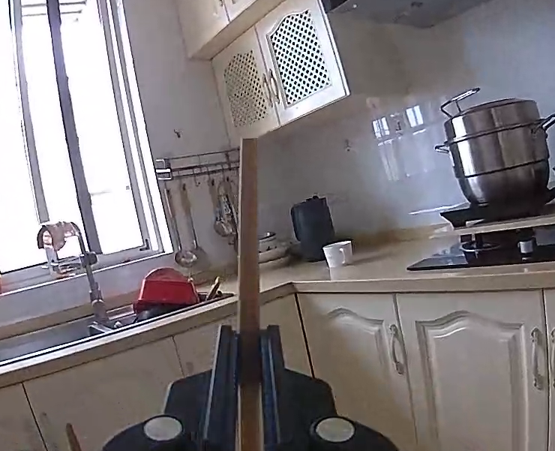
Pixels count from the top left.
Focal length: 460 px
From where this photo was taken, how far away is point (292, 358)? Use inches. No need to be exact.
57 in.

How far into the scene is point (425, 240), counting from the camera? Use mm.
1592 mm.

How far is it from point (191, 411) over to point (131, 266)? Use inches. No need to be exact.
70 in.

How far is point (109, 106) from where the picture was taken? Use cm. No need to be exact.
188 cm.

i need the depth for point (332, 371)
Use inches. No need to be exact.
55 in.

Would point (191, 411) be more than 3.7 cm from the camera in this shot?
Yes.

